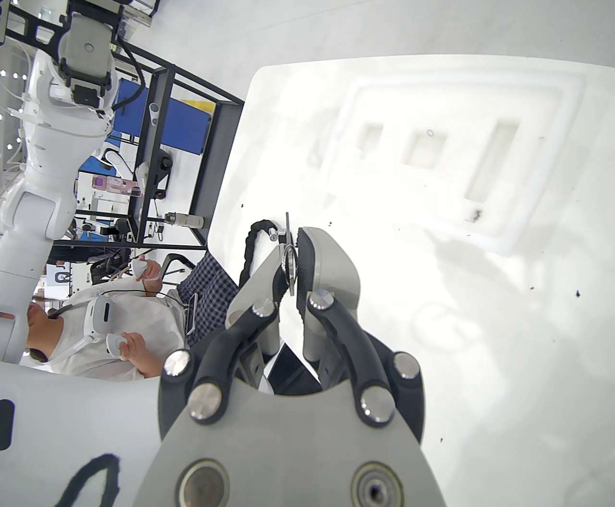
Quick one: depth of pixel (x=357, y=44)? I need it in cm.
Close to 107.0 cm.
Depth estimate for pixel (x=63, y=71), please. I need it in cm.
Roughly 21.2 cm.
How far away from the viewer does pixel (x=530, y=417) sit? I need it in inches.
Approximately 9.4 in.
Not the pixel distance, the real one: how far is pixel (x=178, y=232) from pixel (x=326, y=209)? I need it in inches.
About 95.5 in, straight-line.
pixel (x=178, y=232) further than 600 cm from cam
no
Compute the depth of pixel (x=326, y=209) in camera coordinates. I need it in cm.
About 46.6 cm.
